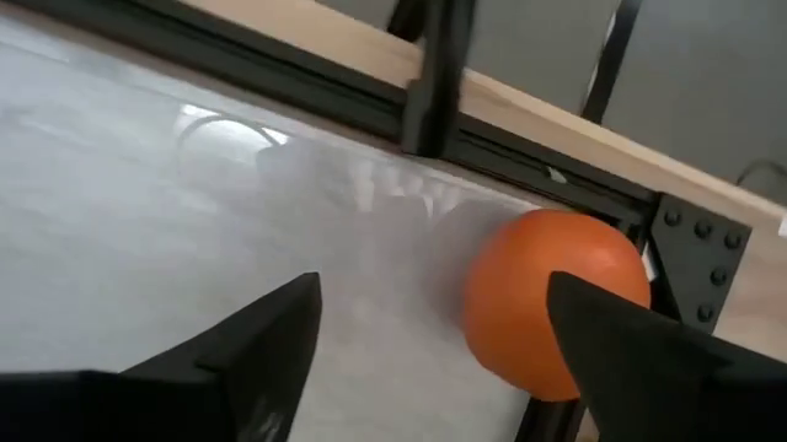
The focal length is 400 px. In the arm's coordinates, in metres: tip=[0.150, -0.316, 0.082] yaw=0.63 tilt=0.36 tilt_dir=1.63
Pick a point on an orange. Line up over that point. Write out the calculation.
Orange: at (550, 241)
Spot straight below the gripper: (386, 250)
Offset right in the image ~ 0.052 m
Offset up in the image ~ 0.009 m
Image right, in the arm's axes = (cos(yaw), sin(yaw)) = (cos(0.63), sin(0.63)) = (0.808, 0.589)
Image up, in the arm's axes = (-sin(yaw), cos(yaw)) = (-0.589, 0.808)
Move = offset right * image right + offset up * image up = 0.052 * (0.808, 0.589) + 0.009 * (-0.589, 0.808) = (0.037, 0.038) m
New position = tip + move = (0.150, -0.316) + (0.037, 0.038) = (0.187, -0.278) m
Length of the move = sqrt(0.037**2 + 0.038**2) = 0.053 m
Lined up before moving (within 0.02 m)? 0.053 >= 0.02, so no
